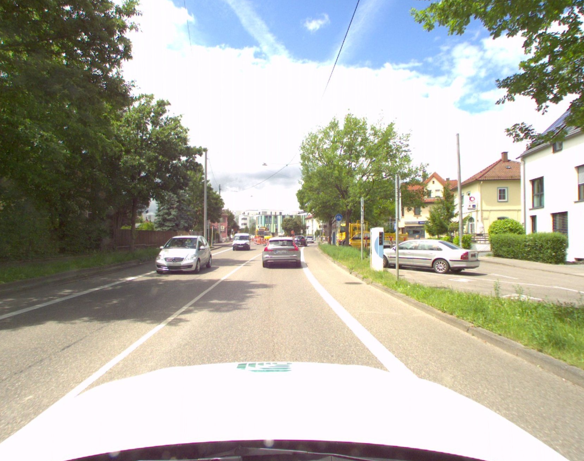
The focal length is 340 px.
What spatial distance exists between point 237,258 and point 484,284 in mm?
15123

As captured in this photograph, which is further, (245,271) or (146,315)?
(245,271)

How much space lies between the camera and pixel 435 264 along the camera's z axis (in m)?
15.2

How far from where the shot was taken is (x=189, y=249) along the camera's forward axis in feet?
47.2

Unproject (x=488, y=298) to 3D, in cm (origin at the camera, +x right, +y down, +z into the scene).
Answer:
(396, 139, 743)

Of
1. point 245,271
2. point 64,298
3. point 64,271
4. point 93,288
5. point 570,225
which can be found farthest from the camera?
point 570,225

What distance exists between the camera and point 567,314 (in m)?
6.35

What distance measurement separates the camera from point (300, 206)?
45896 millimetres

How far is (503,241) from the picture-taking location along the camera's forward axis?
86.1 ft

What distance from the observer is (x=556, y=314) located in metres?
6.35

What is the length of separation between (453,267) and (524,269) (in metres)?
6.29

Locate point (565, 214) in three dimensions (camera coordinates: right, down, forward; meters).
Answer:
(18.38, -1.07, 25.18)

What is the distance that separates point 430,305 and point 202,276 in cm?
834

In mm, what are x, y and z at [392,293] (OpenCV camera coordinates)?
(2428, 1575, 8803)

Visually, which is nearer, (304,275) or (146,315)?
(146,315)

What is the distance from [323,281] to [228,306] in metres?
4.80

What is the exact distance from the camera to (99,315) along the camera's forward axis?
6.33 m

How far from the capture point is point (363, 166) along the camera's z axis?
84.8ft

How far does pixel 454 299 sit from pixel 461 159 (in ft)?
98.5

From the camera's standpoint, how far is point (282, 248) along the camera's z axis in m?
15.5

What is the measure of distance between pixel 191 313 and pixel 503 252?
2620 cm

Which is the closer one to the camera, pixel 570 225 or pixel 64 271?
pixel 64 271

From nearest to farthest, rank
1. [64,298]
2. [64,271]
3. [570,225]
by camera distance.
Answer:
[64,298]
[64,271]
[570,225]
